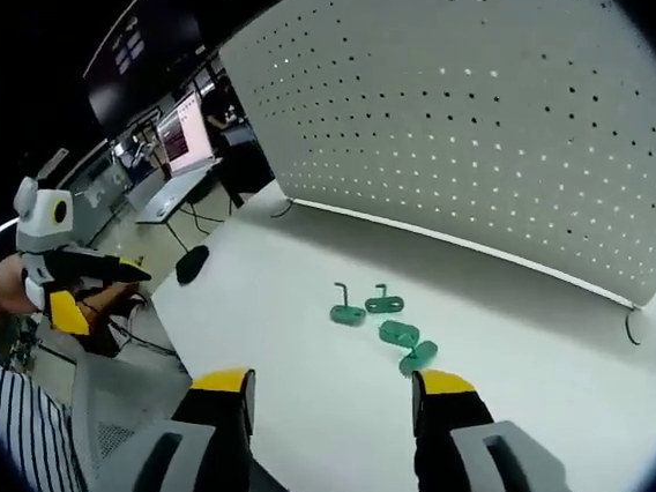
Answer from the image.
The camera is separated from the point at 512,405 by 0.146m.
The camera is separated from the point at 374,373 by 0.227m.
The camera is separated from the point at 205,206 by 2.923m.
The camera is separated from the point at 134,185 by 3.298m.
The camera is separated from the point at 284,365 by 0.265m.
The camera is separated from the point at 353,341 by 0.263m.
